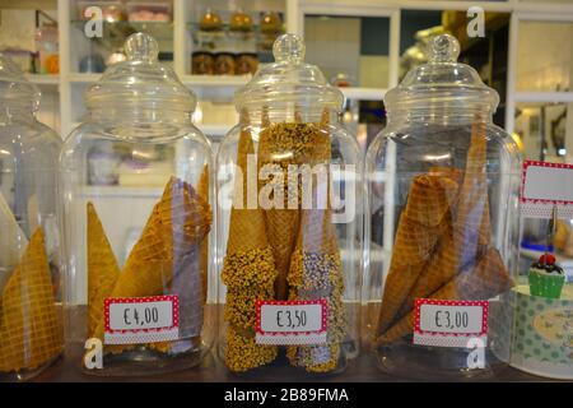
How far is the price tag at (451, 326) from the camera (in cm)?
59.0
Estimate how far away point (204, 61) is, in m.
2.17
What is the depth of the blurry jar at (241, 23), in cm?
228.1
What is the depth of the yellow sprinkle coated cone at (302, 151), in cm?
60.3
